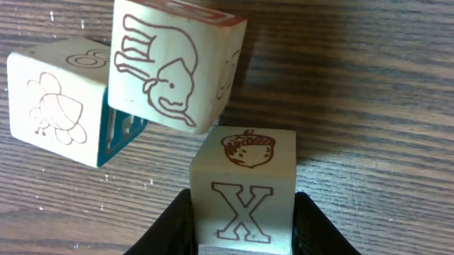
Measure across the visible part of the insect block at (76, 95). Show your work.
Physical span ≈ 4.3 cm
Edges: (74, 39), (80, 162)
Span in the image = sqrt((80 - 74)^2 + (162 - 39)^2) = 123 px
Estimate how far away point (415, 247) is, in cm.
11.4
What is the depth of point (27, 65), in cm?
8.1
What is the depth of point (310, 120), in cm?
10.4
